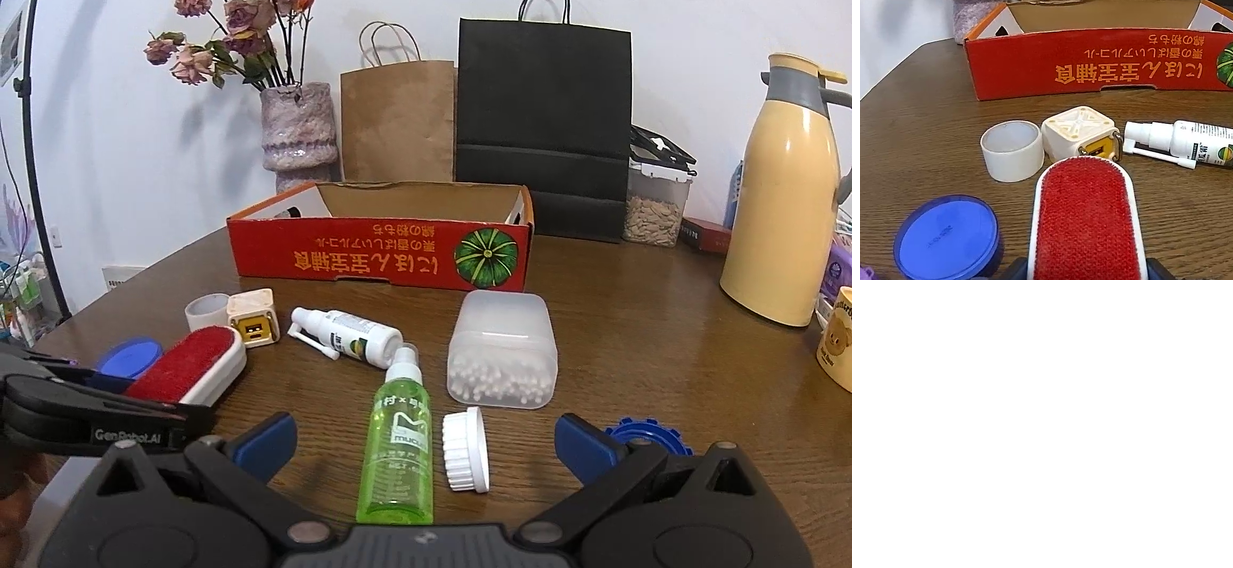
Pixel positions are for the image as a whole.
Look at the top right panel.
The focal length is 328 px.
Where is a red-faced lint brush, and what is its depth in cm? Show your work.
Location: (1088, 243)
Opposite edges: (1028, 255), (1144, 255)
Span in pixels = 1144 - 1028 = 116 px
Physical span ≈ 5.1 cm
Distance = focal length * physical span / span in pixels = 328 * 5.1 / 116 = 14.4 cm
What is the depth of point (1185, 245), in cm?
18.2
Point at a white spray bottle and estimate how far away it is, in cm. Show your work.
Location: (1195, 144)
Opposite edges: (1184, 167), (1192, 121)
Span in pixels = sqrt((1192 - 1184)^2 + (167 - 121)^2) = 47 px
Physical span ≈ 3.4 cm
Distance = focal length * physical span / span in pixels = 328 * 3.4 / 47 = 23.7 cm
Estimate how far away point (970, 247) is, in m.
0.161
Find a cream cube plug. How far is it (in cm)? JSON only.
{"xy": [1083, 133], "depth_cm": 21.3}
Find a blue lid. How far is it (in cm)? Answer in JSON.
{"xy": [947, 238], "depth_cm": 16.4}
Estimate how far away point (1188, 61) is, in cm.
30.9
